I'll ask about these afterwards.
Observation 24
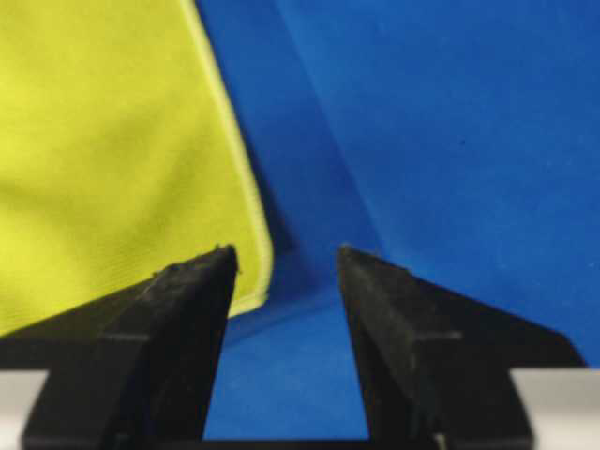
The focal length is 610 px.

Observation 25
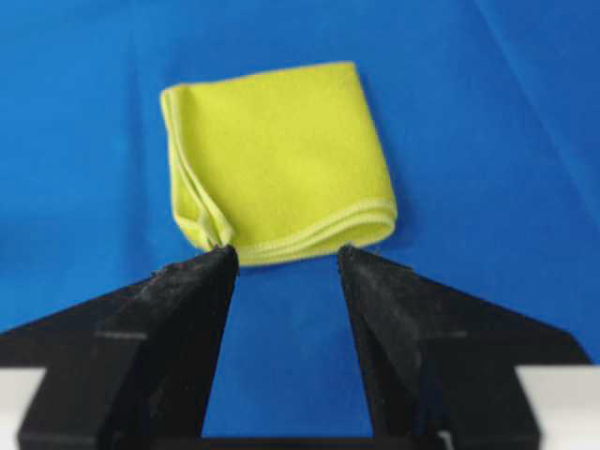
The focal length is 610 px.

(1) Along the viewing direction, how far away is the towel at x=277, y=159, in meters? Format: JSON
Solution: {"answer_m": 0.398}
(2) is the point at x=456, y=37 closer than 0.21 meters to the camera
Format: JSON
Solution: {"answer": false}
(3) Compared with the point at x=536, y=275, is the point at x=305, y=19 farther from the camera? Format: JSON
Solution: {"answer": true}
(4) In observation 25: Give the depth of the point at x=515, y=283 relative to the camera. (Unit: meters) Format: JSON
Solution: {"answer_m": 0.342}
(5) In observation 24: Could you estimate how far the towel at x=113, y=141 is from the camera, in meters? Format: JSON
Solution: {"answer_m": 0.256}
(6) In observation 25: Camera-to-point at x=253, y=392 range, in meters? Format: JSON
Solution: {"answer_m": 0.323}
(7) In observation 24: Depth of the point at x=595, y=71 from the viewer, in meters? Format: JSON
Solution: {"answer_m": 0.272}
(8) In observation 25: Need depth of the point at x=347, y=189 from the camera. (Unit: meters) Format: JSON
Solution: {"answer_m": 0.373}
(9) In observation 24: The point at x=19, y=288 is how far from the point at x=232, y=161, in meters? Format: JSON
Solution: {"answer_m": 0.098}
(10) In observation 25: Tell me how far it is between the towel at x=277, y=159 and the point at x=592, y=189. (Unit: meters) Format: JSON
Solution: {"answer_m": 0.197}
